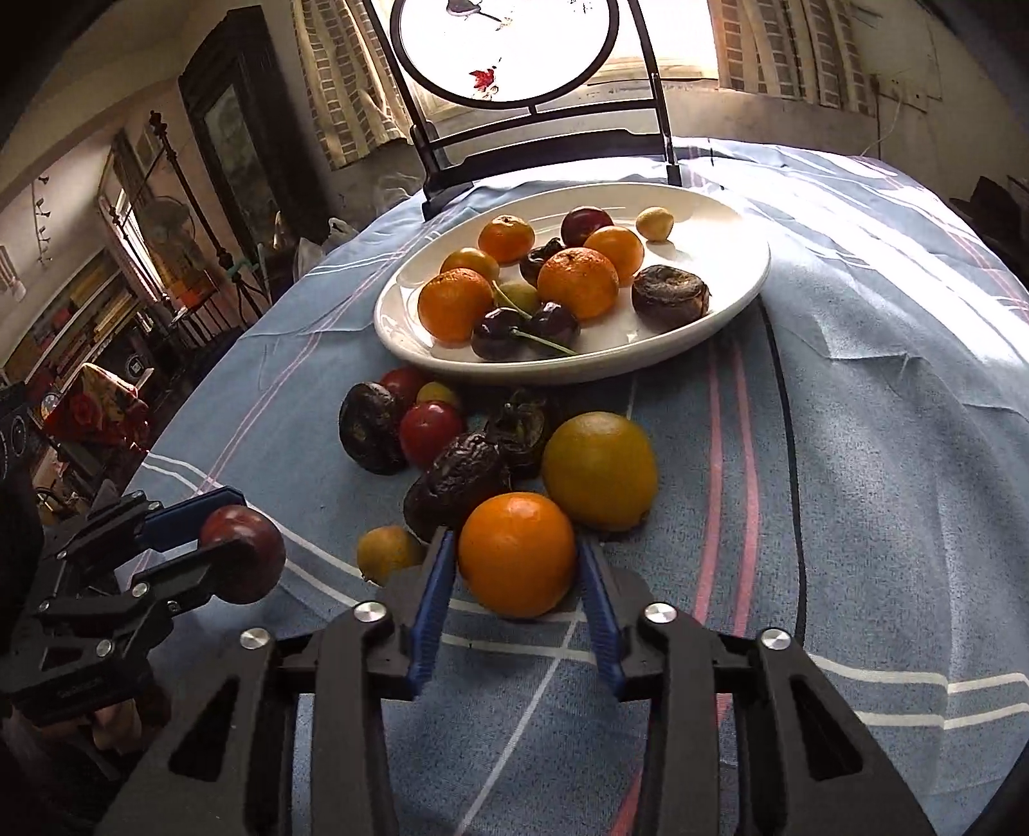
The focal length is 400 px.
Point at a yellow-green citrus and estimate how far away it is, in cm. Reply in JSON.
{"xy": [599, 471], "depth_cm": 11.9}
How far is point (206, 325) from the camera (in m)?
2.323
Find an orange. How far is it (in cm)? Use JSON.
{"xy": [516, 552], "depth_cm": 11.0}
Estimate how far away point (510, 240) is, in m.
0.272
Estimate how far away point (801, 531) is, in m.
0.107
